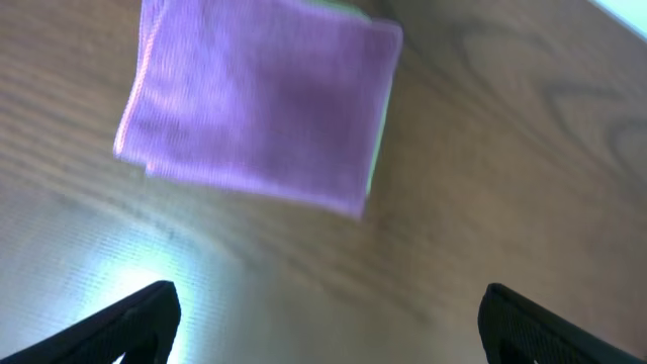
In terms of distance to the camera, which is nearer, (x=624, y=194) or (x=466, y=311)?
(x=466, y=311)

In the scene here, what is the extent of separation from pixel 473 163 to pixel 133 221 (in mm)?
288

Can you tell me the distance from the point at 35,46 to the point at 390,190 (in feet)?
0.905

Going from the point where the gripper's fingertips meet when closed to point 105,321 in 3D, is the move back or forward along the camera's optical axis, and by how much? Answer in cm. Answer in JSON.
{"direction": "back", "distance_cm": 2.8}

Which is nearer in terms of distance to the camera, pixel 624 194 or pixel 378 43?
pixel 378 43

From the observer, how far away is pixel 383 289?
0.290 m

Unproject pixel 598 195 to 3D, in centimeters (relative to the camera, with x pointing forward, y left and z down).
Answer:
(34.2, -28.7, 1.4)

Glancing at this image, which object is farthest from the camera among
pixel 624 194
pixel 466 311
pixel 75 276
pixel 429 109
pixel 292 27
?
pixel 624 194

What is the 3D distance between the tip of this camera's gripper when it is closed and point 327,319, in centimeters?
20.2

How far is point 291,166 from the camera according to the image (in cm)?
21.5

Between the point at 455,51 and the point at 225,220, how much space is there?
0.801 feet

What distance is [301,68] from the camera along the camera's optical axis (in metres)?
0.210

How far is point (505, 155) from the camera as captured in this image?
1.019 feet

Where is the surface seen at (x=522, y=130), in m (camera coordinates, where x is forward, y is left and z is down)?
(0.313, -0.188, -0.050)

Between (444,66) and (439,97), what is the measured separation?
0.028 m

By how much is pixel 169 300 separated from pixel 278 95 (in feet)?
0.481

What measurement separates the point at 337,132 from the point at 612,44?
0.323 meters

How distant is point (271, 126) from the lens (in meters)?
0.209

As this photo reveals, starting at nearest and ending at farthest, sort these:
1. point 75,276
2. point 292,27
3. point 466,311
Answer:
point 292,27 → point 75,276 → point 466,311

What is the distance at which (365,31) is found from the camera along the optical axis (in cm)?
21.5

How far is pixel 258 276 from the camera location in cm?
26.3

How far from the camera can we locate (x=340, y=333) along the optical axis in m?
0.283

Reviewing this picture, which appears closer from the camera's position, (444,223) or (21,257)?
(21,257)

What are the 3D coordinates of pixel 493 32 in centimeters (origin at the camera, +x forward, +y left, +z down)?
(29.8, -15.3, -13.7)

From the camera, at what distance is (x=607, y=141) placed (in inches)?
13.35

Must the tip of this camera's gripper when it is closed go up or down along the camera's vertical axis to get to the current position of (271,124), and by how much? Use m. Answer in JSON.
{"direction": "up", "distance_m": 0.070}

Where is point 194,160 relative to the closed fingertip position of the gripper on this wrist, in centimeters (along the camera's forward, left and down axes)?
(10.2, 7.8, -4.7)
